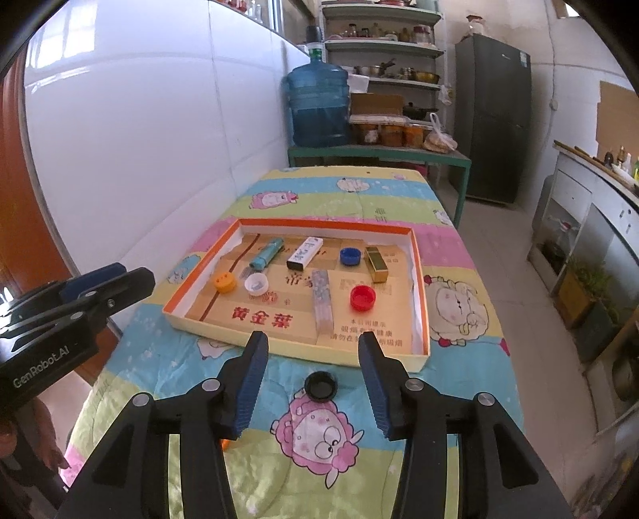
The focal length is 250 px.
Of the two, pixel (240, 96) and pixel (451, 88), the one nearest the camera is pixel (240, 96).
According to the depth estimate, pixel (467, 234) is 1354 mm from the camera.
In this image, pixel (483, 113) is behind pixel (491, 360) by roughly 1033 mm.
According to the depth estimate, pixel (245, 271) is 348 mm from the camera.
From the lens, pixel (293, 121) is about 955 mm away.
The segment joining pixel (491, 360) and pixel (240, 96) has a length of 787 mm.
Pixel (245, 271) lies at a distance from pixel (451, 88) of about 2122 mm.
